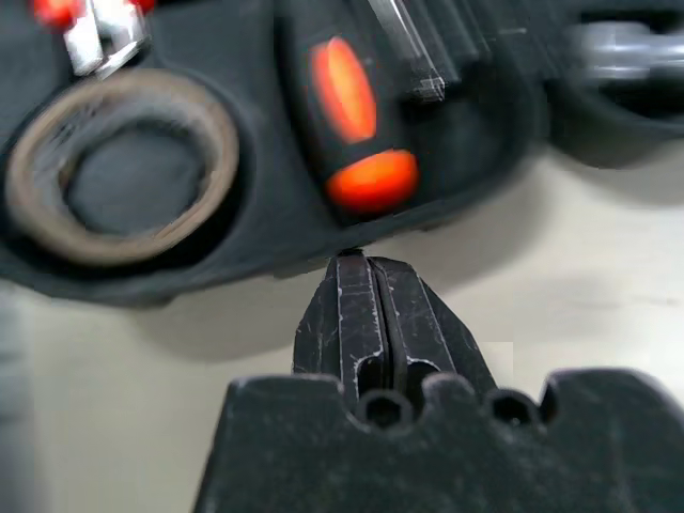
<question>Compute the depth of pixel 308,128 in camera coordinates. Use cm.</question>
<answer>11.1 cm.</answer>
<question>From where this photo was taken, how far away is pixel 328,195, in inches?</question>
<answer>4.3 in.</answer>
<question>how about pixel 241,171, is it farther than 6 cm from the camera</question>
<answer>Yes.</answer>
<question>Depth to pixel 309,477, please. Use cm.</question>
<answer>4.8 cm.</answer>
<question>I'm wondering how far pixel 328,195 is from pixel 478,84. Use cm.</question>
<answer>5.8 cm.</answer>
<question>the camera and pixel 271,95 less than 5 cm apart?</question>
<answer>No.</answer>
